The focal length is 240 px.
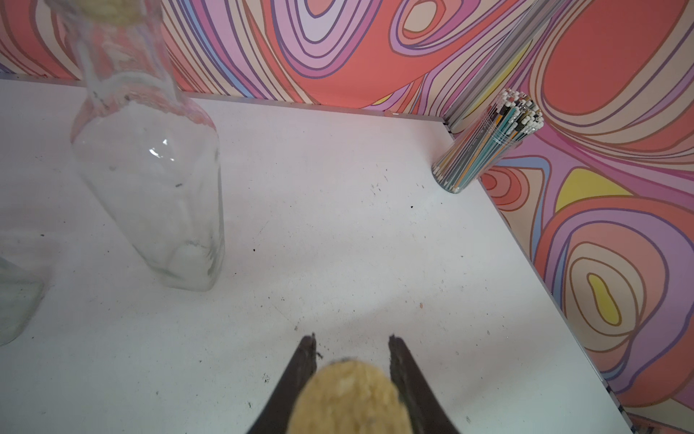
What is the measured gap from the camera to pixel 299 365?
0.077m

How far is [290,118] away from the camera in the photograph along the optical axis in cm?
44.3

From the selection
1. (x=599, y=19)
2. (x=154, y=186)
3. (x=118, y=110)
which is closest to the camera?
(x=118, y=110)

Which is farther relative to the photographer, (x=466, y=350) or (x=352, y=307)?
(x=466, y=350)

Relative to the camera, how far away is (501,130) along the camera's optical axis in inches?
15.94

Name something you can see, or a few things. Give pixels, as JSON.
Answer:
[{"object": "cork", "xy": [110, 10]}]

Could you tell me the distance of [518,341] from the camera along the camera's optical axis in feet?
1.308

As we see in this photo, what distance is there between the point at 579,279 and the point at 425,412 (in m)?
0.646

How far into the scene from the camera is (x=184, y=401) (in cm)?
21.7

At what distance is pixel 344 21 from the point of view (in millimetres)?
410

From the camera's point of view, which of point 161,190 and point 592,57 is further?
point 592,57

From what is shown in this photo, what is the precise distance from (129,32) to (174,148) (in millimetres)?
47

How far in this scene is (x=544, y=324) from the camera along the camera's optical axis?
44.0 cm

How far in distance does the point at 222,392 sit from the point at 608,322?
67.5cm

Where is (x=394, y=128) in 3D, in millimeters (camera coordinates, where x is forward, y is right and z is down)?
(559, 105, -181)

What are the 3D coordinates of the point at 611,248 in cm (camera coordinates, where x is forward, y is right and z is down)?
(46.0, 49.9, 6.3)

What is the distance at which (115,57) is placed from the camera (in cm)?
8.7

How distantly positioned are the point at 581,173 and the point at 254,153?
2.045ft
